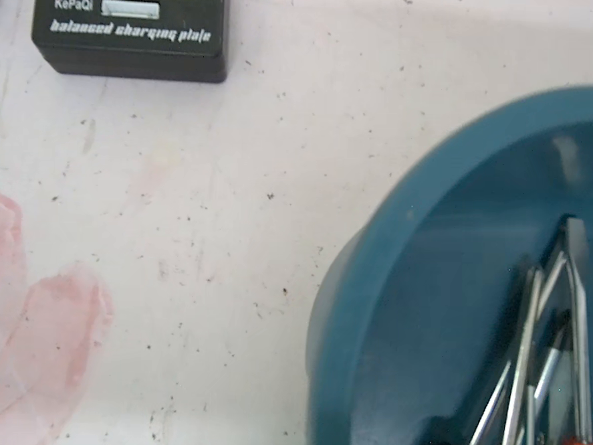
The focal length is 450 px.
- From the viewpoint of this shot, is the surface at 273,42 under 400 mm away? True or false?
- true
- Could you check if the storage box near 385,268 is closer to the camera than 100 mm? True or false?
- true
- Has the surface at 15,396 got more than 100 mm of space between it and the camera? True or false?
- true
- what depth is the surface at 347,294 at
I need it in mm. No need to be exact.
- In camera coordinates, the surface at 347,294 has a depth of 71 mm.
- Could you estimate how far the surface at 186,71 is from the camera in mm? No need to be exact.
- From the lens, the surface at 186,71 is about 183 mm away.
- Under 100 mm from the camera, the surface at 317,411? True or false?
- true
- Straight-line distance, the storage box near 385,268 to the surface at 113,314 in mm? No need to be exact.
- A string stretched from the storage box near 385,268 to the surface at 113,314 would measure 127 mm.
